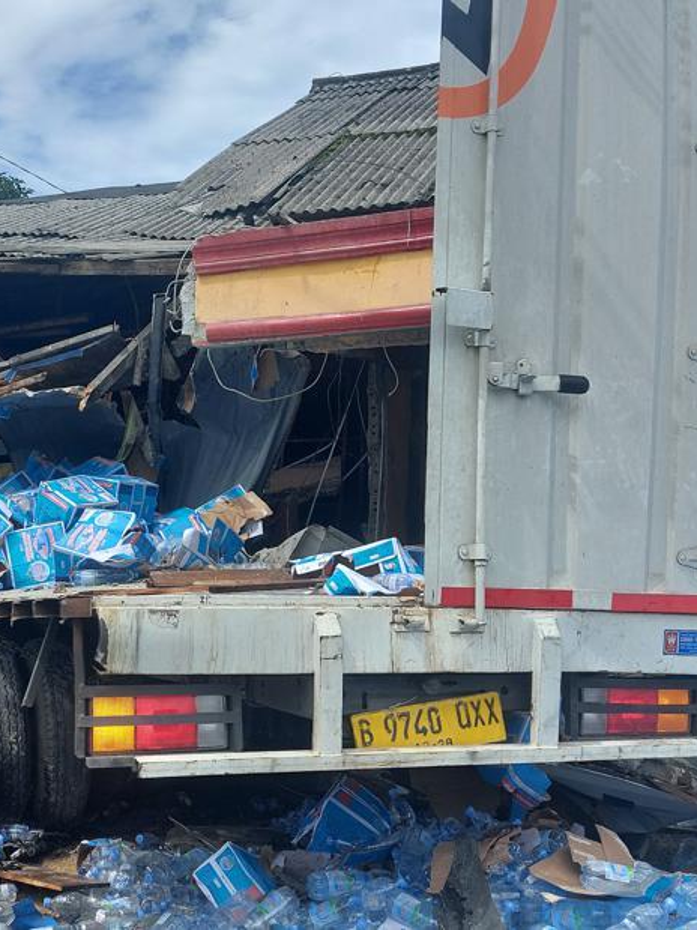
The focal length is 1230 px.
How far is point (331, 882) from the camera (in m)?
4.566
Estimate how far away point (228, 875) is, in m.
4.477
